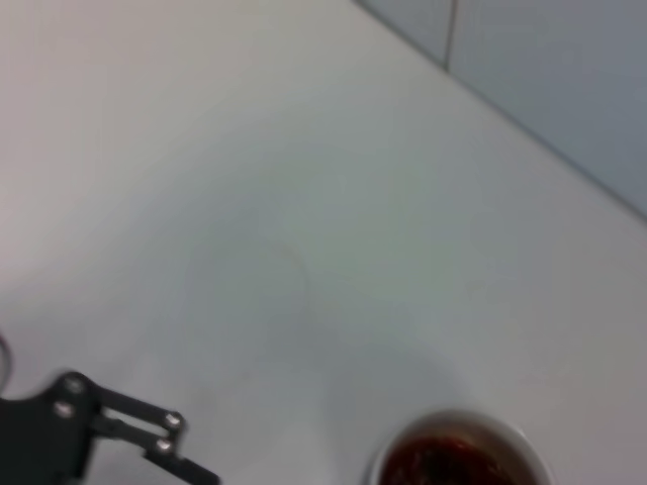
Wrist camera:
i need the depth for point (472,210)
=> 43.5 centimeters.
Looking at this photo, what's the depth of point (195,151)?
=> 47.6 centimeters or so.
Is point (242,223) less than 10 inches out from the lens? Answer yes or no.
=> No.
